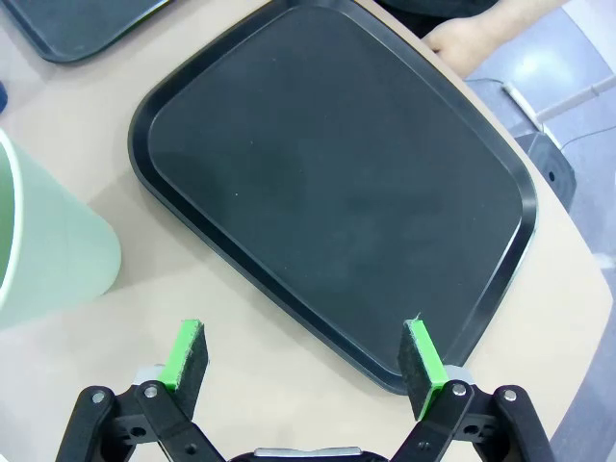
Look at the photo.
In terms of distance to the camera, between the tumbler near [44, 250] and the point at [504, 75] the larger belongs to the point at [504, 75].
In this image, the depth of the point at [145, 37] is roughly 256 millimeters.
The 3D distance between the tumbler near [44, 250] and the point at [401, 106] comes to 298 millimeters.
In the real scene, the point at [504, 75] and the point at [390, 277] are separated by 1673 millimeters, point to point.
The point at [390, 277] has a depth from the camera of 279 millimeters.
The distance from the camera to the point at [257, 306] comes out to 258 millimeters.
